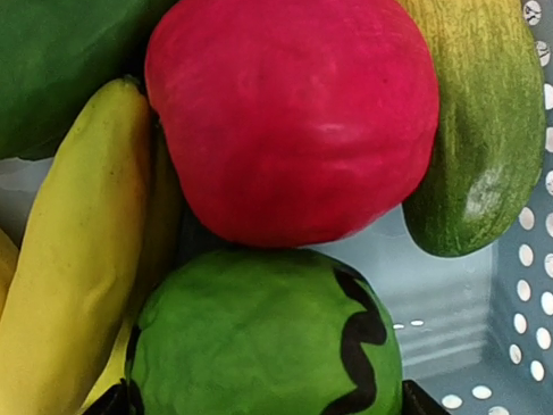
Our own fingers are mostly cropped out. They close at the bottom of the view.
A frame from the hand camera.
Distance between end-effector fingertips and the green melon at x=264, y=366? About 31 millimetres
